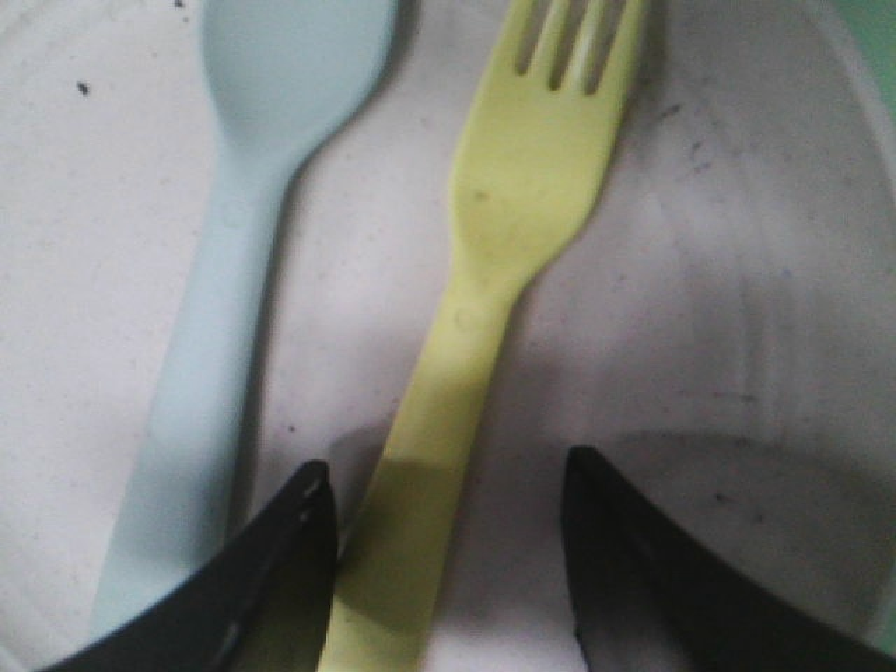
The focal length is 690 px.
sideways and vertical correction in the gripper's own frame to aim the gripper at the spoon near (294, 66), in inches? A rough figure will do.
left 1, up 3

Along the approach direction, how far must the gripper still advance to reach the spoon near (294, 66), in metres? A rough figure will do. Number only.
0.02

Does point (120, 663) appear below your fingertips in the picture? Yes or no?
yes

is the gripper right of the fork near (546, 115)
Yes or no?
no

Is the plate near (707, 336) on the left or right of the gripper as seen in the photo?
right

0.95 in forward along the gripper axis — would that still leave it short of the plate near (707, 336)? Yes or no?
no

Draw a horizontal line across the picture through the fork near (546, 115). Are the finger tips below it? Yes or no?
yes

